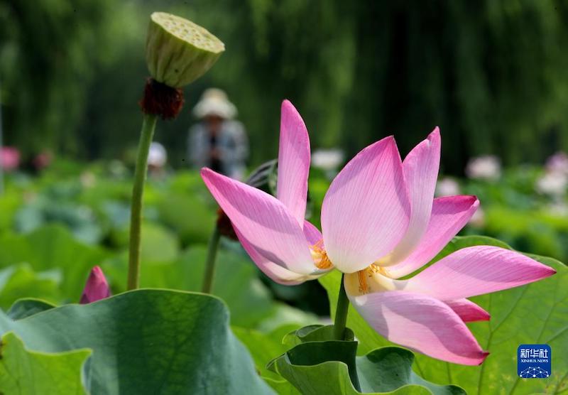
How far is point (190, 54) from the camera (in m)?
2.05
